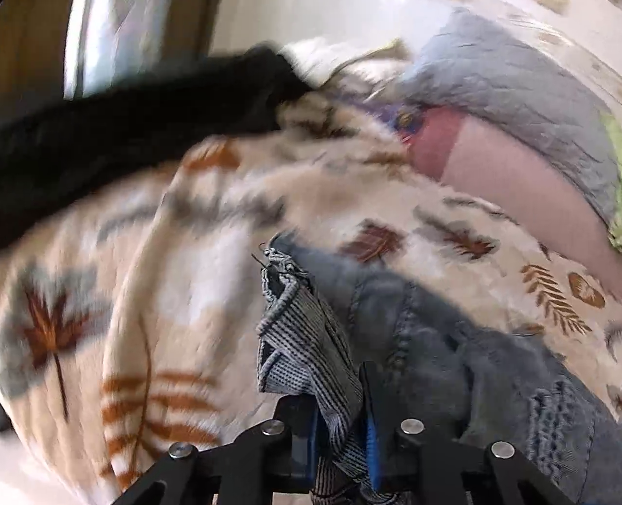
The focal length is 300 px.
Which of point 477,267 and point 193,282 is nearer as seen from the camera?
point 193,282

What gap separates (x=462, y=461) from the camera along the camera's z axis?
53 mm

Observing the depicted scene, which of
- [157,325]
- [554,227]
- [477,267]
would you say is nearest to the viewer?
[157,325]

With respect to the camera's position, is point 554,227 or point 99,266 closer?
point 99,266

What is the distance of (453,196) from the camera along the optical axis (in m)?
0.519

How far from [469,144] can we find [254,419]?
0.653m

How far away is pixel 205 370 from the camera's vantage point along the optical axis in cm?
16.0

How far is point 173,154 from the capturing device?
357 mm

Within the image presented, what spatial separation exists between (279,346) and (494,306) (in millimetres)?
287

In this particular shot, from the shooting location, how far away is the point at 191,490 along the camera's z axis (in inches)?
1.96

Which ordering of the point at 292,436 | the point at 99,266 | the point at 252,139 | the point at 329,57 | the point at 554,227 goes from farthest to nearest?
the point at 329,57, the point at 554,227, the point at 252,139, the point at 99,266, the point at 292,436

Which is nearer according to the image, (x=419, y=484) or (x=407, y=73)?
(x=419, y=484)

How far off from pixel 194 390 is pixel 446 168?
2.081 ft

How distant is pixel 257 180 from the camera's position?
326 mm

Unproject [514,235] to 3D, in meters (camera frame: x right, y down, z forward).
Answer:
(0.371, -0.043, 0.456)

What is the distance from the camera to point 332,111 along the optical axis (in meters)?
0.623

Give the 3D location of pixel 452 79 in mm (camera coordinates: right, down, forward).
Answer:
(290, -390, 517)

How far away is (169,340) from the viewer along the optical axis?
17.1cm

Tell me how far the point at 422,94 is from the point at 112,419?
0.729 meters

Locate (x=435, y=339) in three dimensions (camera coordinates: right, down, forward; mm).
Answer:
(87, 60, 189)

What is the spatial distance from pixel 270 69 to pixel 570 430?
633 mm

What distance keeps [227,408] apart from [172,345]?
0.179 ft

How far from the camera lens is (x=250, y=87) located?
44.0 centimetres
